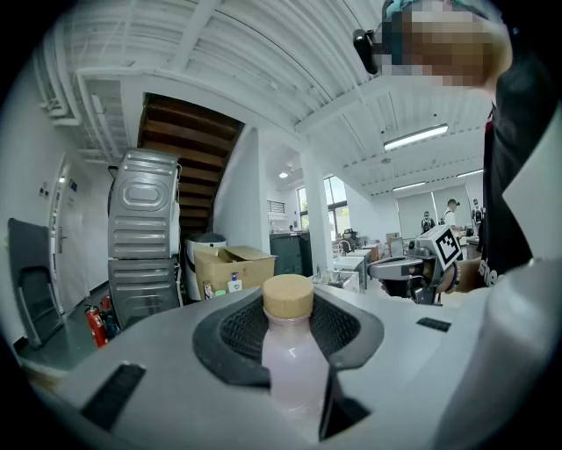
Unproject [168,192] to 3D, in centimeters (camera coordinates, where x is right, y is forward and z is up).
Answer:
(-88.3, 82.6, 23.9)

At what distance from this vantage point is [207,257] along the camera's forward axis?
1001mm

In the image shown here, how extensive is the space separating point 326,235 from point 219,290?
1468mm

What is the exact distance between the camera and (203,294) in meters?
0.87

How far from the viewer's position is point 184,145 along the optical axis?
1.37 m

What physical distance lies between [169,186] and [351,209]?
7160 mm

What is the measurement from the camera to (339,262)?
2128mm

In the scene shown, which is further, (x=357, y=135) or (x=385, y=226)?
(x=385, y=226)

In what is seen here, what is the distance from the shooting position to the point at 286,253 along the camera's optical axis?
1683 mm

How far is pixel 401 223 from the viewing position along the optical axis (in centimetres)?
494.4

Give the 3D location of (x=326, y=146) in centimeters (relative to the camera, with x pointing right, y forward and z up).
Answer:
(84.1, 227.4, 147.1)

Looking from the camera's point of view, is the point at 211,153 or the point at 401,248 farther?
the point at 401,248

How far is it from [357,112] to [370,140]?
2.623 ft

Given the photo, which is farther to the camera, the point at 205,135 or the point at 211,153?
the point at 211,153

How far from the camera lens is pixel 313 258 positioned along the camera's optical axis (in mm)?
1874

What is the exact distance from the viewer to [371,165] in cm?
264.3

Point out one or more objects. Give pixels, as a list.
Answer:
- bottle [294,361]

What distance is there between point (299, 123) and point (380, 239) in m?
6.22
